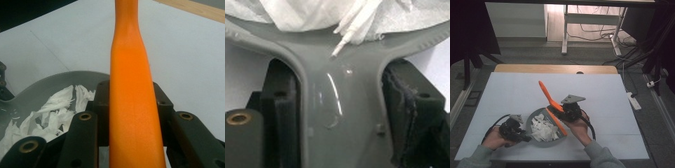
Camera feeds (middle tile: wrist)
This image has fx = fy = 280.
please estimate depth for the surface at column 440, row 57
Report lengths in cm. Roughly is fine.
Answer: 15 centimeters.
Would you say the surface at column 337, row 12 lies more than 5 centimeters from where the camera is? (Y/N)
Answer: Y.
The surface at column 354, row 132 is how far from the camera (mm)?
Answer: 87 millimeters.
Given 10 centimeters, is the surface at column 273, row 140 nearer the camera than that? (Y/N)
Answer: Y.
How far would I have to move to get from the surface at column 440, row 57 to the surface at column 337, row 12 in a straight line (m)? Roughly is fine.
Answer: 0.07 meters.
